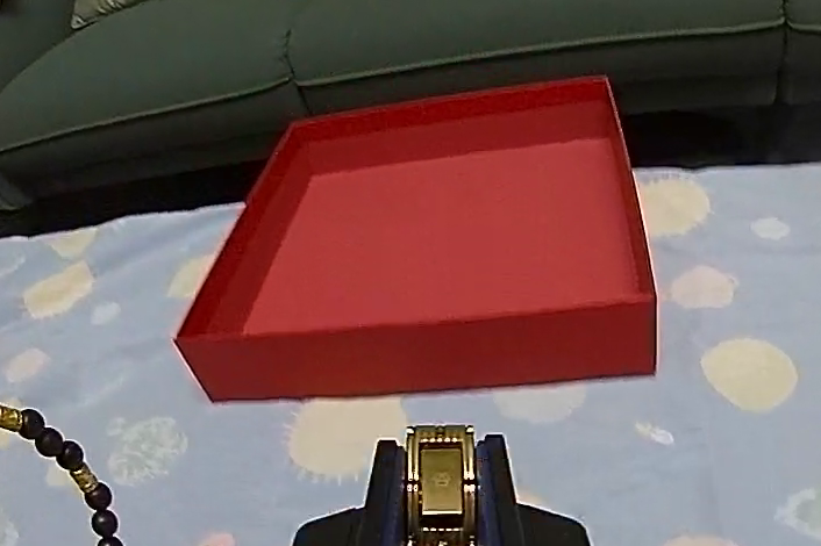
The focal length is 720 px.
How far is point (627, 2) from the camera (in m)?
0.878
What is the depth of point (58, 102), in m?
1.135
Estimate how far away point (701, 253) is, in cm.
39.1
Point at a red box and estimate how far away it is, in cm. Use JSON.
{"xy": [452, 239], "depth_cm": 45.5}
